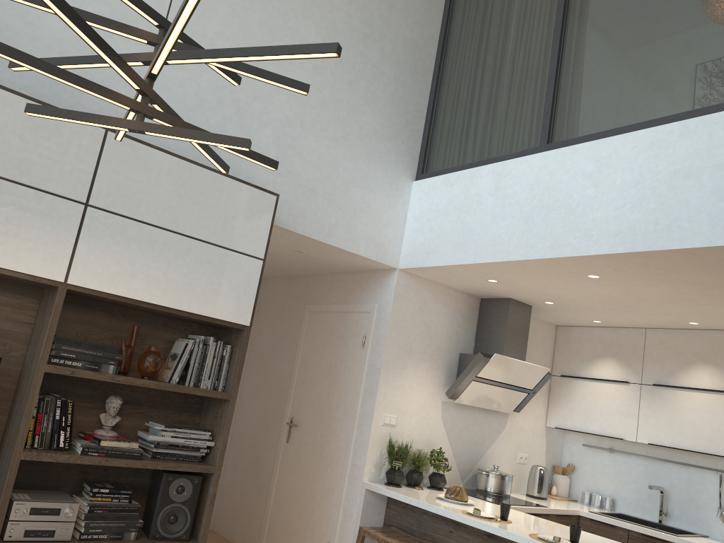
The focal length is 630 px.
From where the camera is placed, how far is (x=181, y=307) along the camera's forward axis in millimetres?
3281

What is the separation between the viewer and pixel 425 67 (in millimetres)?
4995

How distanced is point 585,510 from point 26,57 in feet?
16.5

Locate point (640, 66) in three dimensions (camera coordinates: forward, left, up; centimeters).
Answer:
(360, -160, 118)

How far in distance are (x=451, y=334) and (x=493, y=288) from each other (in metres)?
0.53

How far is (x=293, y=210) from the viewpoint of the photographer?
163 inches

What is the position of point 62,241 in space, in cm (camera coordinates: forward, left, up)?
(293, 140, 14)

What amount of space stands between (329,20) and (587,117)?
6.24ft

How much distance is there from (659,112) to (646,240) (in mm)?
751

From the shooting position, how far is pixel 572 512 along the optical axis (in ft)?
16.3

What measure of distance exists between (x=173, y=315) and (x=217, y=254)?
411 millimetres

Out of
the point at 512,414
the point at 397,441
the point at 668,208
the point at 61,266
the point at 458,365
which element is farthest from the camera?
the point at 512,414

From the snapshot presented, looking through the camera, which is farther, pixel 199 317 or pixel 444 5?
pixel 444 5

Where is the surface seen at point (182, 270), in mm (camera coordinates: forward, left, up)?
(3296, 942, 6)

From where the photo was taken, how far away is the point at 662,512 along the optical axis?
5.01m

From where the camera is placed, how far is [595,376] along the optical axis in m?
5.52

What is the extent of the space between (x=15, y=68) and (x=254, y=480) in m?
4.34

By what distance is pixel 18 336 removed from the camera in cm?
310

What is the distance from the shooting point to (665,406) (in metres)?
5.00

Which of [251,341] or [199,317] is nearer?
[199,317]

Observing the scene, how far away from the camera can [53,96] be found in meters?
3.26

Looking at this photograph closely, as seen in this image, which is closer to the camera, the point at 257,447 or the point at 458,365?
the point at 458,365

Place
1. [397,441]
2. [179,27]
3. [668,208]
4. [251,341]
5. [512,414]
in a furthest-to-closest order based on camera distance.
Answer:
[251,341]
[512,414]
[397,441]
[668,208]
[179,27]
